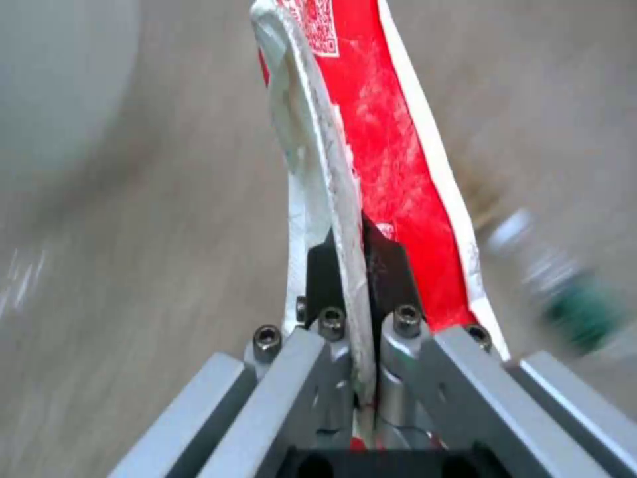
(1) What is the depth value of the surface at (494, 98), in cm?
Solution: Estimated at 56 centimetres.
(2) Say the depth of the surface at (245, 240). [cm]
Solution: 40 centimetres from the camera.
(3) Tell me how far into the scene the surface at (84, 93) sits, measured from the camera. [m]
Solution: 0.45 metres, roughly.
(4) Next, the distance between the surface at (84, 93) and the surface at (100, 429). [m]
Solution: 0.35 metres or so.
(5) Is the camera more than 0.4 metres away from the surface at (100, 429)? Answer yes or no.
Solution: No
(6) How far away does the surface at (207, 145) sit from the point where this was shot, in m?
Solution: Approximately 0.44 metres.
